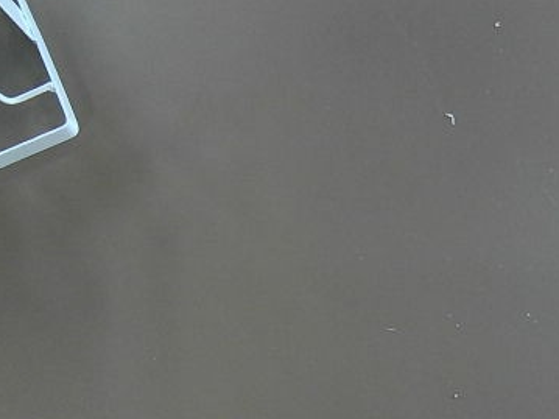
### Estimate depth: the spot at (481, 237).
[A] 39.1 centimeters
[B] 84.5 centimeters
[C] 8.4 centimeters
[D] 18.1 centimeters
A

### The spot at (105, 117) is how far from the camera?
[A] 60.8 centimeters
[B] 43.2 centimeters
B

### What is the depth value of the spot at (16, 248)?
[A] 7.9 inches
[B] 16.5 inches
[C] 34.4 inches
B

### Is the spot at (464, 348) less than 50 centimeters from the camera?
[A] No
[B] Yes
B

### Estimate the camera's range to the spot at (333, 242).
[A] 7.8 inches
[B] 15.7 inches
B

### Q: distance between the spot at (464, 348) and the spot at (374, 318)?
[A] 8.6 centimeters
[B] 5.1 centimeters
B

